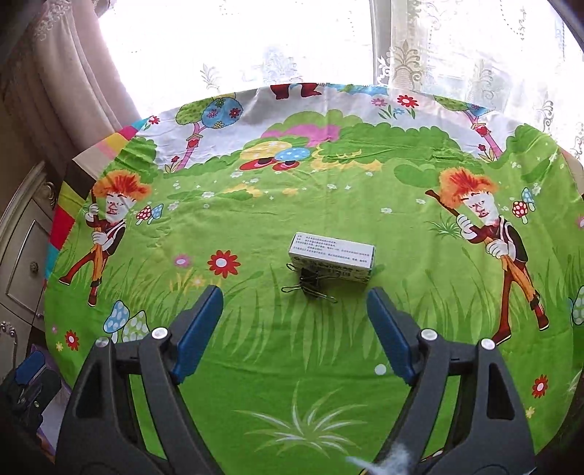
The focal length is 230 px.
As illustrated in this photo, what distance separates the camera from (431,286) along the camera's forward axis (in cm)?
18.4

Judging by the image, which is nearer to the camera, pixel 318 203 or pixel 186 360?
pixel 186 360

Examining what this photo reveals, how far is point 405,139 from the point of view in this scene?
32.8 centimetres

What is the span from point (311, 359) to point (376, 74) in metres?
0.560

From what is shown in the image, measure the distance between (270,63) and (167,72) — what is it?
0.279m

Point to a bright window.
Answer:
(292, 44)

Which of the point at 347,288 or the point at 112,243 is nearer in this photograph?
the point at 347,288

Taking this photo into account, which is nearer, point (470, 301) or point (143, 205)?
point (470, 301)

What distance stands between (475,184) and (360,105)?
254 millimetres

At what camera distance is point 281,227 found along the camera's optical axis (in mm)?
257

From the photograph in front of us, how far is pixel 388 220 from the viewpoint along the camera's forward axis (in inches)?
9.47

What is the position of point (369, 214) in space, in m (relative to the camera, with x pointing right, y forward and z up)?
(0.085, 0.249, 0.014)

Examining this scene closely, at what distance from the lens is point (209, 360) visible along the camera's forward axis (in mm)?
171

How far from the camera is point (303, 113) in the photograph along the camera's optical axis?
398 mm

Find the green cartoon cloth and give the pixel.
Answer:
[292,365]

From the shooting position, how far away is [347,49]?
375 millimetres

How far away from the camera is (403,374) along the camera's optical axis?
0.208ft

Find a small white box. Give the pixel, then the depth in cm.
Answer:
(331, 254), 18.6 cm

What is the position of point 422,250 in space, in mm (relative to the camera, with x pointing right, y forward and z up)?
(134, 209, -25)

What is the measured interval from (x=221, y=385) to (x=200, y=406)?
0.109 ft
